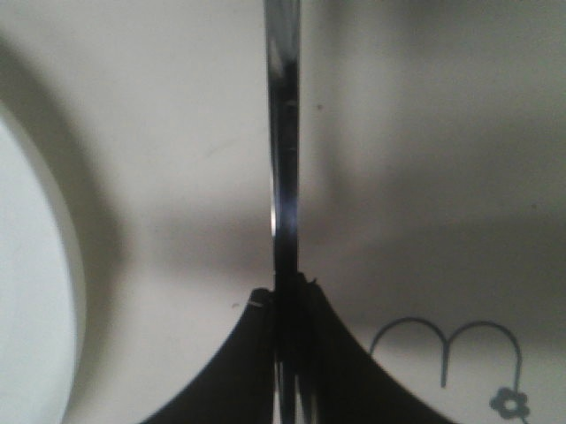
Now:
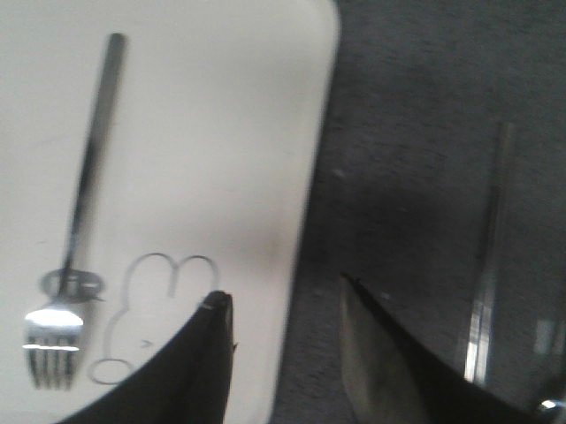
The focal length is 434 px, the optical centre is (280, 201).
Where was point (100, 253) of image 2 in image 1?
hidden
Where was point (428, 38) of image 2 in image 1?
out of view
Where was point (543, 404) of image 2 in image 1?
out of view
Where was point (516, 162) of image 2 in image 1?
out of view
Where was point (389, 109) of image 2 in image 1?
out of view
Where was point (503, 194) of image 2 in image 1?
out of view
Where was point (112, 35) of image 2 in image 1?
out of view
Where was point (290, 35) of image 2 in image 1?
out of view
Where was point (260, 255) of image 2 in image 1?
out of view
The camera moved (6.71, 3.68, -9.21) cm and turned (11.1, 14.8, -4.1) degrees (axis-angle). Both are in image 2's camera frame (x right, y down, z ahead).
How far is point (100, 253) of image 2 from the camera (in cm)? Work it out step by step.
In image 1: hidden, so can't triangulate
Estimated depth ≈ 22.8 cm
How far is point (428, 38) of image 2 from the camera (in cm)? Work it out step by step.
In image 1: out of view, so can't triangulate
Estimated depth ≈ 25.2 cm
